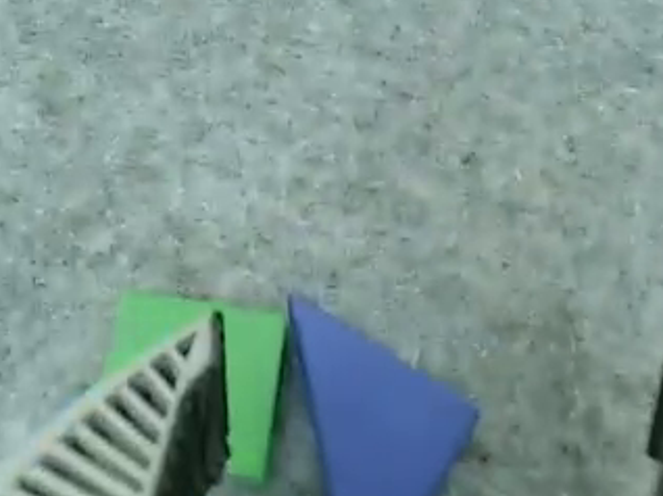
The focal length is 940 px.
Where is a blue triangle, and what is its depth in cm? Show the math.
Location: (390, 426)
Endpoints: (319, 457), (475, 427)
Apparent size = sqrt((475 - 319)^2 + (457 - 427)^2) = 159 px
True size: about 3.3 cm
Distance = focal length * true size / apparent size = 940 * 3.3 / 159 = 19.5 cm
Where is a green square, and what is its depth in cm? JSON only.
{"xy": [149, 317], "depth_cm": 19.3}
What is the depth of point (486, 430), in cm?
20.6
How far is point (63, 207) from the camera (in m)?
0.22
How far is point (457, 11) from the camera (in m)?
0.27
